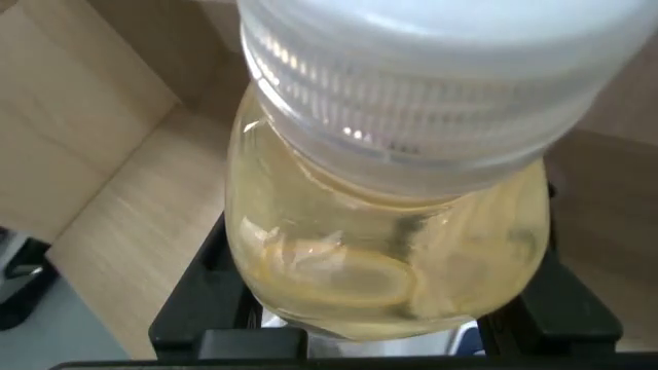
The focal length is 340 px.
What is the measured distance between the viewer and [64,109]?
499 millimetres

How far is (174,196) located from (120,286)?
0.140 m

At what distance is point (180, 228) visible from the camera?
0.474 metres

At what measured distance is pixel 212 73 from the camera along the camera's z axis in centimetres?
63.8

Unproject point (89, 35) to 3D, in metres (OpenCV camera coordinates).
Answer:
(-0.348, -0.217, 0.489)

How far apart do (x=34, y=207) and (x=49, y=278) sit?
1296 millimetres

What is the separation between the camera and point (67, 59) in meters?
0.480

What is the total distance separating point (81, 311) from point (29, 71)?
1.236m

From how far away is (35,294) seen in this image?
143.6 cm

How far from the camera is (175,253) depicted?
45.4 cm

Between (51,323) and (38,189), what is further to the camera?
(51,323)

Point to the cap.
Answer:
[432,62]

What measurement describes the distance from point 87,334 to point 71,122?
3.758 ft

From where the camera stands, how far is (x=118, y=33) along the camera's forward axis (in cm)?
49.8

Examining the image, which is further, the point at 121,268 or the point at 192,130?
the point at 192,130

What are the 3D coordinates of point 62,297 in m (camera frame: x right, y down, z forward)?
(-1.122, 0.479, 1.412)

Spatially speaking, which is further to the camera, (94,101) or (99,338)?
(99,338)

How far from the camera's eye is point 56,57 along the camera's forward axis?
470 millimetres
